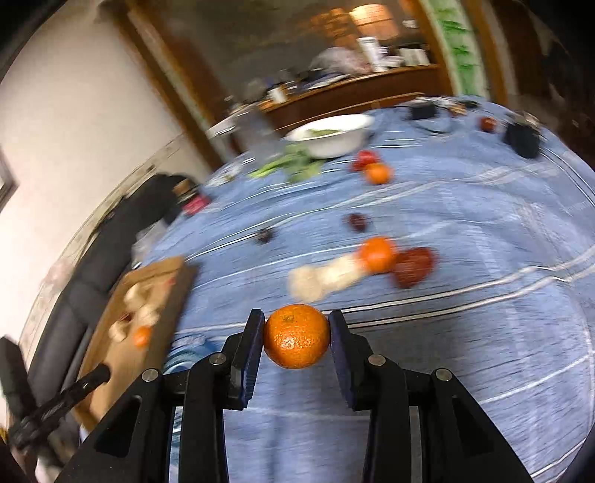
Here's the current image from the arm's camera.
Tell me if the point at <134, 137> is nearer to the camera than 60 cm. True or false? False
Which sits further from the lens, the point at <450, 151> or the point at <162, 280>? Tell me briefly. The point at <162, 280>, I'd say.
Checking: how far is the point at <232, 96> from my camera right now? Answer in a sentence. The depth is 113.5 cm.
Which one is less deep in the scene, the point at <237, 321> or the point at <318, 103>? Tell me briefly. Closer: the point at <237, 321>
